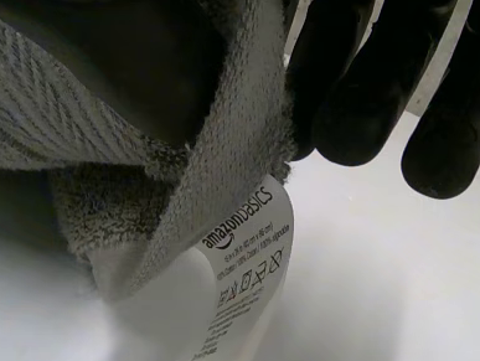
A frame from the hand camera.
Subtracting the depth of the surface at (449, 335) from that of the surface at (454, 239) gives 9.6 centimeters.
The estimated depth of the surface at (428, 280) from the camera is 26.5 centimeters.
Seen from the camera, the surface at (470, 202) lies at a depth of 40.0 centimeters.
Seen from the camera, the surface at (445, 356) lies at a depth of 21.4 centimeters.
